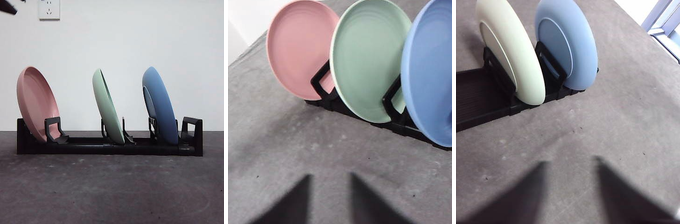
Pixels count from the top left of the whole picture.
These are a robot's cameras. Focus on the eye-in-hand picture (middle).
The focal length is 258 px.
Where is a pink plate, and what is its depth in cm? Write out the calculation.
Position in the image: (302, 43)
Opposite edges: (287, 90), (309, 0)
Apparent span = sqrt((309 - 287)^2 + (90 - 0)^2) = 93 px
True span: about 18.5 cm
Distance from the camera = focal length * true span / apparent span = 258 * 18.5 / 93 = 51.3 cm
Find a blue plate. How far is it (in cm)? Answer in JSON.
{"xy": [445, 66], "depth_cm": 36.3}
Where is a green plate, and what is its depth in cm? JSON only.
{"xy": [370, 57], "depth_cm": 43.3}
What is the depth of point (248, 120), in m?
0.66
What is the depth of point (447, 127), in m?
0.36
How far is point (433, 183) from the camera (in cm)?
36.9
